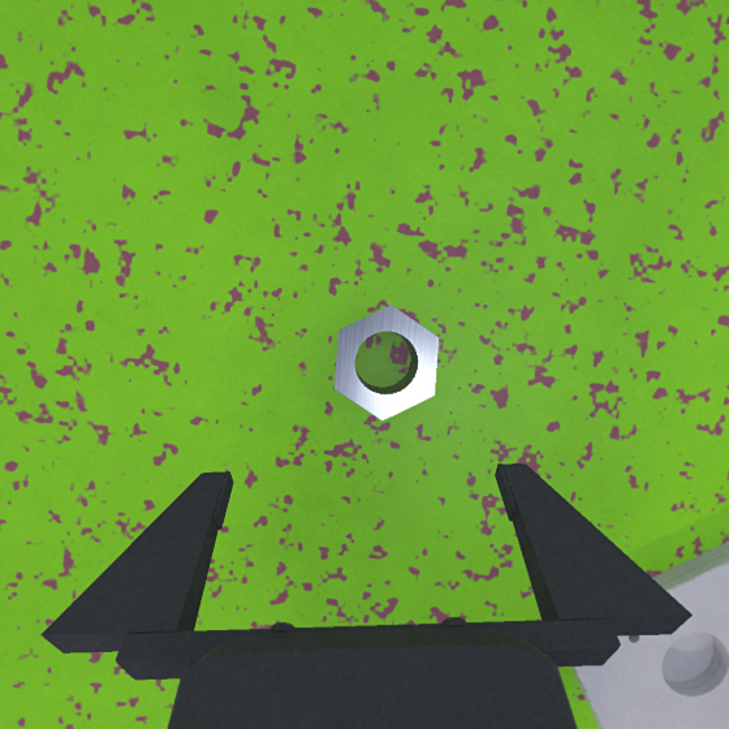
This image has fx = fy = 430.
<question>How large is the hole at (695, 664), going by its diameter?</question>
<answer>roughly 3.1 cm</answer>
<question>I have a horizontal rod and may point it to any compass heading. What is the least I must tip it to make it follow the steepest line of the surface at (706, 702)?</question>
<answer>roughly 0°</answer>
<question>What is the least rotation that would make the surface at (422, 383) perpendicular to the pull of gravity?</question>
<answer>roughly 1°</answer>
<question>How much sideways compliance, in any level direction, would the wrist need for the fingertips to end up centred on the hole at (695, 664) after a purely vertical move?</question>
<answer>roughly 18.3 cm</answer>
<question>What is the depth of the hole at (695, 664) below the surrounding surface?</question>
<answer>roughly 0.8 cm</answer>
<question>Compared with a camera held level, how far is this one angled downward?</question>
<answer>roughly 84°</answer>
